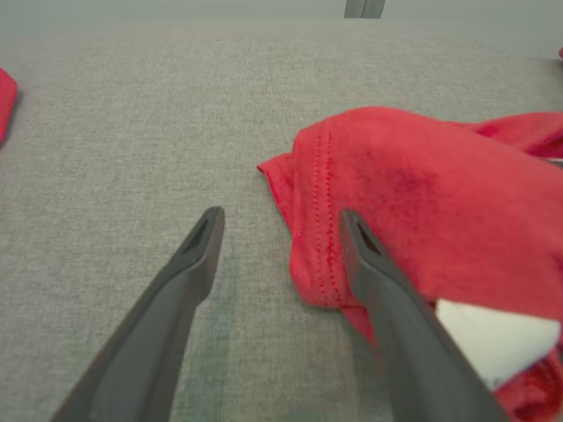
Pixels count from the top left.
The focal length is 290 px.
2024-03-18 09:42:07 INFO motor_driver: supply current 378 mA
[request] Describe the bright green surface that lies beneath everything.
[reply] The surface is grey, not bright green.
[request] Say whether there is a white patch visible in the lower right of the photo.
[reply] Yes, there is.
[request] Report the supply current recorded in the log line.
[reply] The supply current recorded is 378 mA.
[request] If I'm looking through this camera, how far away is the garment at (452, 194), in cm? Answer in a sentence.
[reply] That's 8 cm.
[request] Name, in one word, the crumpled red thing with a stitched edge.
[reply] Fabric
